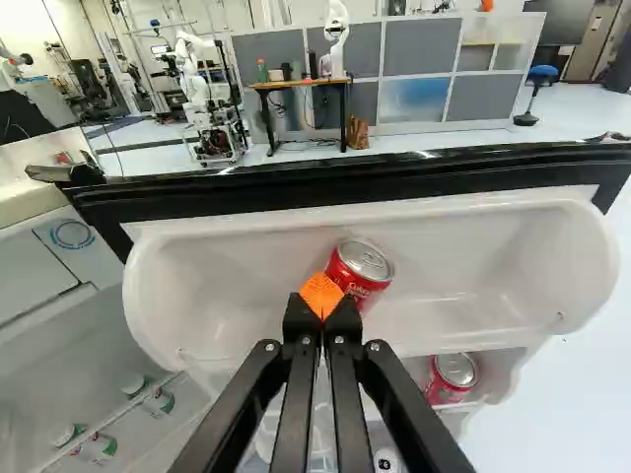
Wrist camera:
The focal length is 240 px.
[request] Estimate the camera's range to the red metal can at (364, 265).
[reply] About 18.5 centimetres
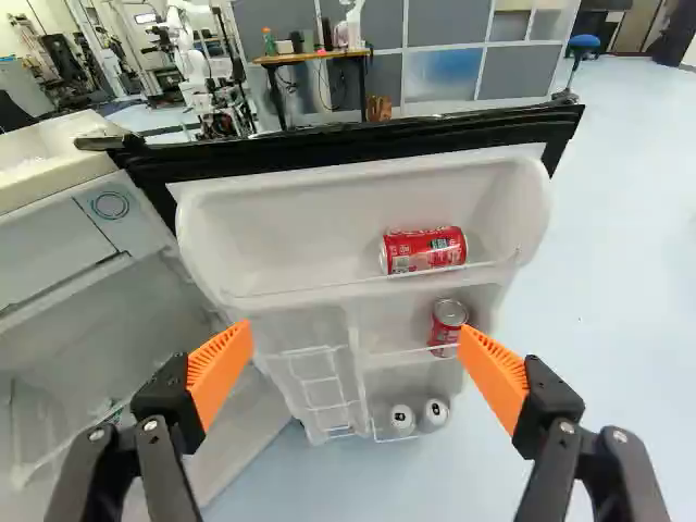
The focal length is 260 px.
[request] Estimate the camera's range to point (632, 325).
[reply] About 94.2 centimetres
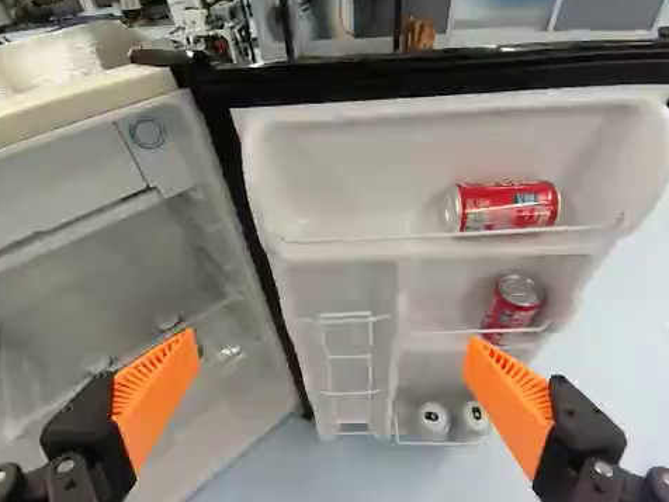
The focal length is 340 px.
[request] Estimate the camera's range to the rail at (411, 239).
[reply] About 36.6 centimetres
